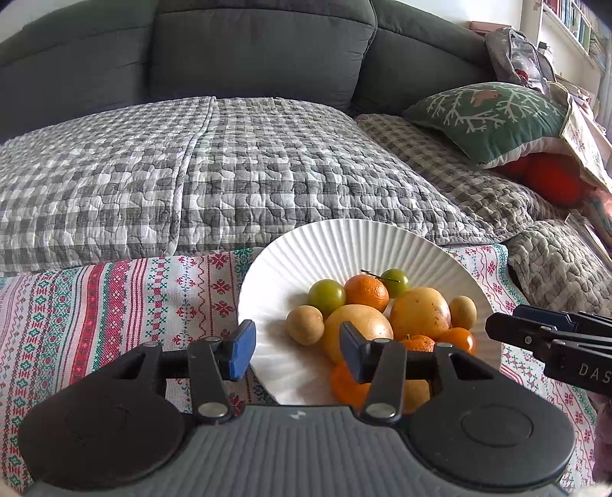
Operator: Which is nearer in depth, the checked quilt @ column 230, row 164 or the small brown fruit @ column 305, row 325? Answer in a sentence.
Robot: Pretty sure it's the small brown fruit.
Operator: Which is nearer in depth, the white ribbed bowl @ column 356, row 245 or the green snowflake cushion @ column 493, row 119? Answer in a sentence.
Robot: Pretty sure it's the white ribbed bowl.
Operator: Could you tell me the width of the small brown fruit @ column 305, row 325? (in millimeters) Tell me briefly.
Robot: Around 28 millimeters across.
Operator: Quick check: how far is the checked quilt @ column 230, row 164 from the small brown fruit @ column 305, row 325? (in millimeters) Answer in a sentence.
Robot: That's roughly 205 millimeters.
